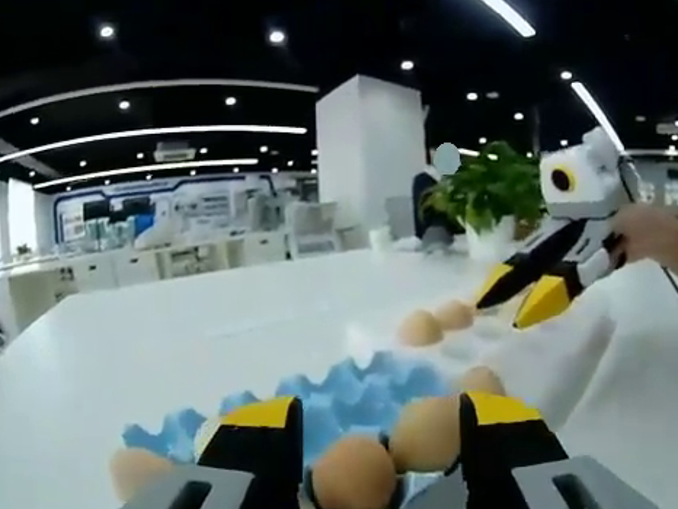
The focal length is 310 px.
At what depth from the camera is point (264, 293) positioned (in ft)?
2.181

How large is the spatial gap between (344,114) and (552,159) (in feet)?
12.415

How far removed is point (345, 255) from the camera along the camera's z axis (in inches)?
44.07

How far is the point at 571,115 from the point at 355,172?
390.5 centimetres

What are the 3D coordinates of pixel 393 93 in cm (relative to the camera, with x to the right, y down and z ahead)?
(66.2, -208.6, 357.6)

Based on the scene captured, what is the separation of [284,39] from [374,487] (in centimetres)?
326.6

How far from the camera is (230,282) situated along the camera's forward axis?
789mm

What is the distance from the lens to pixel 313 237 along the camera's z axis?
122.47 inches

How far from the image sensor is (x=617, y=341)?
9.47 inches

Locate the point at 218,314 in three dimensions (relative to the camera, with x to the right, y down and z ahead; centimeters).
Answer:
(-21.7, 10.7, 52.0)

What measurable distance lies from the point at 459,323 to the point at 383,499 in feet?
0.754

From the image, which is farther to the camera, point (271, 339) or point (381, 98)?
point (381, 98)

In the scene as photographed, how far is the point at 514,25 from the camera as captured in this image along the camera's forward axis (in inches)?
72.04

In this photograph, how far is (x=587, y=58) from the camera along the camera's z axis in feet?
7.362

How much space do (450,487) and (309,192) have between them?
6042mm

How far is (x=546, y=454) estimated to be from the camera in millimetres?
56

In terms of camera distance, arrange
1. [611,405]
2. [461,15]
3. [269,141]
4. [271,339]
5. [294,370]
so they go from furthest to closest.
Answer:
[269,141] > [461,15] > [271,339] > [294,370] > [611,405]

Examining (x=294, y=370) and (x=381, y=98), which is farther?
(x=381, y=98)

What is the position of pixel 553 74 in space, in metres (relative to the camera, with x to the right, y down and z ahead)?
(2.771, -2.429, 2.846)

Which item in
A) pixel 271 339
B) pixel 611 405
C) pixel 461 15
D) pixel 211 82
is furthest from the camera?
pixel 211 82

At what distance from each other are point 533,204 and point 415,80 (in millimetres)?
3758

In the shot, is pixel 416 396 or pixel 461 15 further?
pixel 461 15

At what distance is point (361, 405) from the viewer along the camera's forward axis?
0.200 meters
